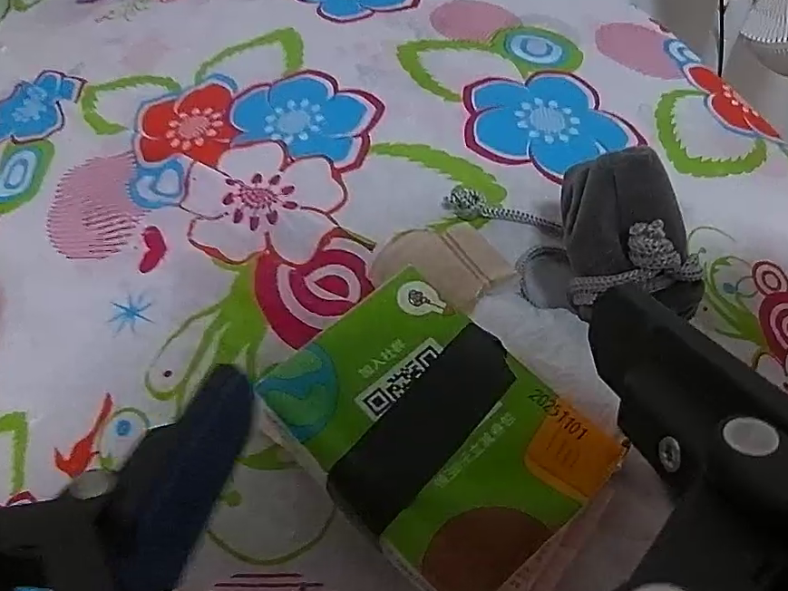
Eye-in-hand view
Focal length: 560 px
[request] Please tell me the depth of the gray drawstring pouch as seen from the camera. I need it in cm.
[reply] 14.5
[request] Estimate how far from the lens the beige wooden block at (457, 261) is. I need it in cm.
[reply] 16.3
